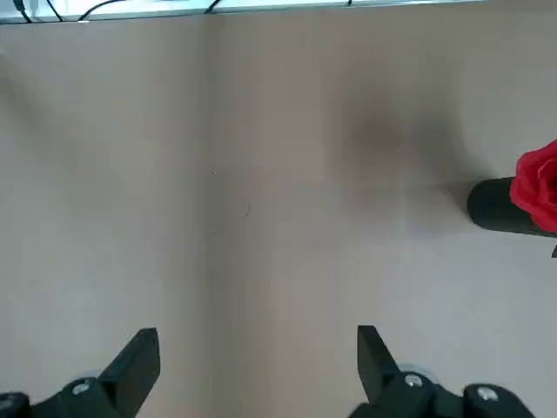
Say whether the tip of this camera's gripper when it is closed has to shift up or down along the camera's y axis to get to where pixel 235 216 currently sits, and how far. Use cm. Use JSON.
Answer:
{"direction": "up", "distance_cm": 4.3}

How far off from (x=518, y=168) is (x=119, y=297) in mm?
666

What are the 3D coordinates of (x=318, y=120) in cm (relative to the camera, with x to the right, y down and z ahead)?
(7.3, -17.0, 63.8)

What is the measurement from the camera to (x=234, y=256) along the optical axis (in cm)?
64.2

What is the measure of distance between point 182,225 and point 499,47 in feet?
2.268

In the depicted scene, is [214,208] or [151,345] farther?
[214,208]

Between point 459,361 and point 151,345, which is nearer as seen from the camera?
point 151,345

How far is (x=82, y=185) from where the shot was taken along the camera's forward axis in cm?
64.2

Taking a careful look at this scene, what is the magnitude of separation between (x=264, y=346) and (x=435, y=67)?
623 mm

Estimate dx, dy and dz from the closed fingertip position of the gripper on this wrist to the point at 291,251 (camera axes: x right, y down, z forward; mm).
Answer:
(30, 23, 485)

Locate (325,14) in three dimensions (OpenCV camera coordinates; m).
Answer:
(0.086, -0.373, 0.636)

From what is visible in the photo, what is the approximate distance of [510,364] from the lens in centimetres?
63.8

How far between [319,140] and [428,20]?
308mm

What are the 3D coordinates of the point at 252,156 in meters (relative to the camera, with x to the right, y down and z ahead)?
(-0.051, -0.103, 0.639)

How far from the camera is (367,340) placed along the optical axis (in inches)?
4.97

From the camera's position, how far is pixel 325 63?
63.7 centimetres

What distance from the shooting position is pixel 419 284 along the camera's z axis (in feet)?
2.098

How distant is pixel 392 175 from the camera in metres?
0.638

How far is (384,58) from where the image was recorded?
2.085 ft

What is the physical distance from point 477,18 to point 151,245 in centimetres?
75.3

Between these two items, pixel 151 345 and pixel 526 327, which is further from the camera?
pixel 526 327

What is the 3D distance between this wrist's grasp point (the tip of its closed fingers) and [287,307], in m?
0.505

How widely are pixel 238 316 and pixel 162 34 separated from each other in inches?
21.98

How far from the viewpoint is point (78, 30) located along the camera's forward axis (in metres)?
0.639

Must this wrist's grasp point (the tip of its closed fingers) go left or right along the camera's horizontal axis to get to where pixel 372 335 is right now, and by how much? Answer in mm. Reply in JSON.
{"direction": "right", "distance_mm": 43}
